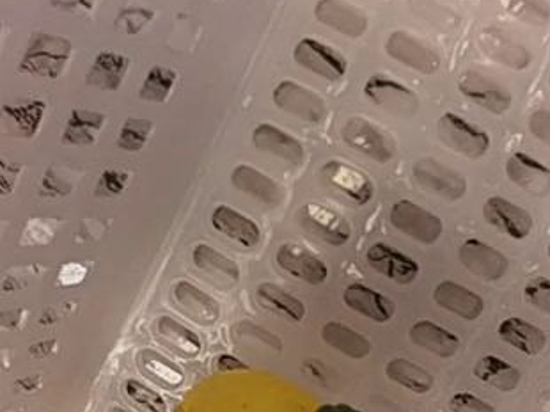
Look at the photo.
> Which is farther away in this picture, pixel (144, 118) or pixel (267, 219)?
pixel (267, 219)
> When you look at this picture and think about how far things are from the camera, which would you say is nearer, pixel (362, 141) or pixel (125, 107)?
pixel (125, 107)
> Tell me how far into the scene pixel (204, 73) sits, measured from the camera. (in inches) Leave out the unit.
4.4
> How far away from the viewer does pixel (93, 110) sit (inches)? Leave out the unit.
3.7
